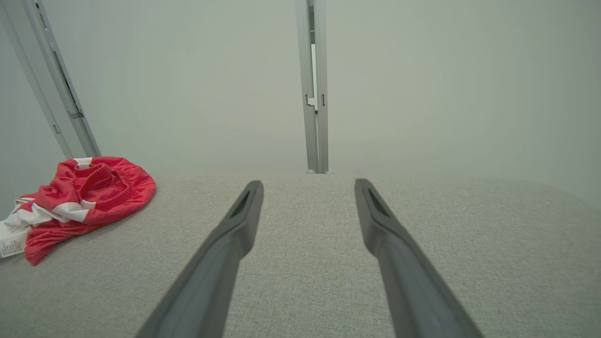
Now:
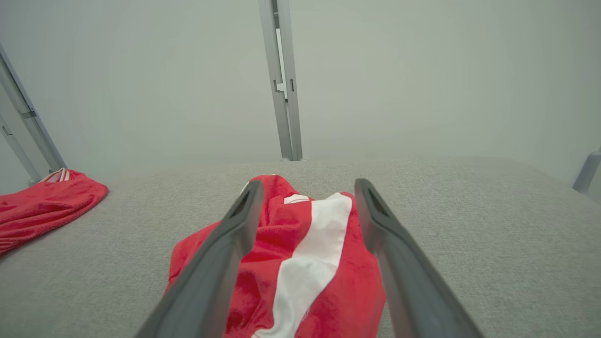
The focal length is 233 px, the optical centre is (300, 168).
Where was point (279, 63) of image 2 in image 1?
[312, 78]
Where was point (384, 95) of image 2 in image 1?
[415, 112]
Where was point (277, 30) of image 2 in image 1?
[312, 45]
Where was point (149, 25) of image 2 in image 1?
[192, 39]
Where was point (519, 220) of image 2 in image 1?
[558, 250]
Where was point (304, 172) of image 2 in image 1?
[334, 186]
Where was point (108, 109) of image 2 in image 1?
[149, 114]
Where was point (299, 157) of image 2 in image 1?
[325, 170]
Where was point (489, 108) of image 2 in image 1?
[525, 130]
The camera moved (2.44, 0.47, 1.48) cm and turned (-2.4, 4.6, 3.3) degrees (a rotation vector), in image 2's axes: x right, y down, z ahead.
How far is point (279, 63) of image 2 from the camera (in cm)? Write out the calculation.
Match in image 1: (312, 78)
Lens distortion: small
Corrected for the turn = (312, 78) rotated by (2.4, -4.6, -3.3) degrees = (288, 67)
Parallax in x = 288 - 279 = 9 px, too small to triangulate
Depth by eye ~ 69.2 cm
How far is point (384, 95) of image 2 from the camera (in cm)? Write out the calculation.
Match in image 1: (415, 112)
Lens distortion: small
Corrected for the turn = (415, 112) rotated by (2.4, -4.6, -3.3) degrees = (390, 98)
Parallax in x = 390 - 384 = 6 px, too small to triangulate
Depth by eye ~ 68.5 cm
